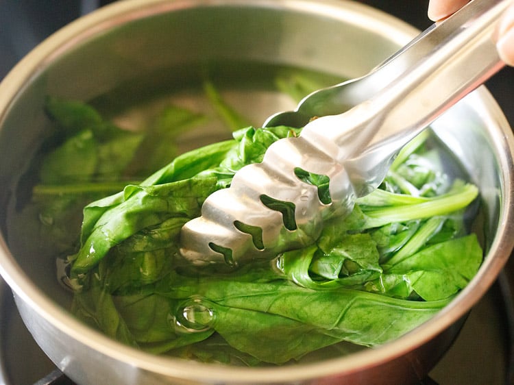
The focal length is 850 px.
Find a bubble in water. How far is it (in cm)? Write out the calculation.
Pixel: (193, 316)
Edge pixels: (170, 322), (214, 311)
Apparent span = √((214 - 170)² + (322 - 311)²) = 45 px
Real span ≈ 1.6 cm
Depth = focal length × real span / apparent span = 850 × 1.6 / 45 = 30.2 cm
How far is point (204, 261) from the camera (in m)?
0.30
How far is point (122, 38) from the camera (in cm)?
35.6
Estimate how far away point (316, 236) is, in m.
0.30
